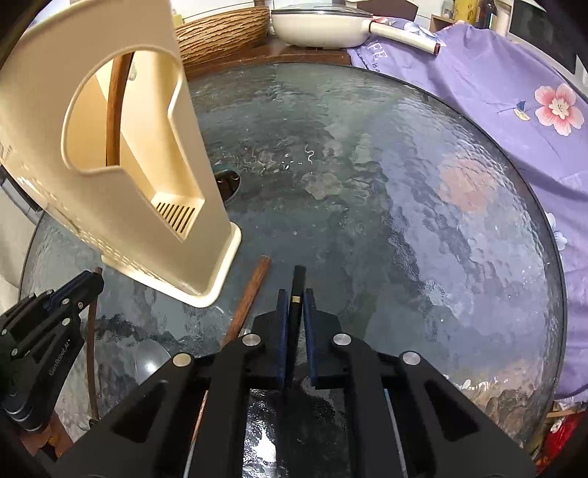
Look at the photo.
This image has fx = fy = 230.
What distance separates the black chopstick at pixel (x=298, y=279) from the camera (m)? It's roughly 0.124 meters from the lens.
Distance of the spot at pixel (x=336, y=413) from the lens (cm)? The camera is 9.4 centimeters from the spot at pixel (x=336, y=413).
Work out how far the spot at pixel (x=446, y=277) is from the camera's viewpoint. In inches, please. Looks like 5.0 inches.
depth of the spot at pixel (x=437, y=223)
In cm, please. Estimated at 15.1 centimeters.
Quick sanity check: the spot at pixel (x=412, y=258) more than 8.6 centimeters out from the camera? yes
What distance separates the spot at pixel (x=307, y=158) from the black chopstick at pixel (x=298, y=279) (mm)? Best guess: 117 millimeters.
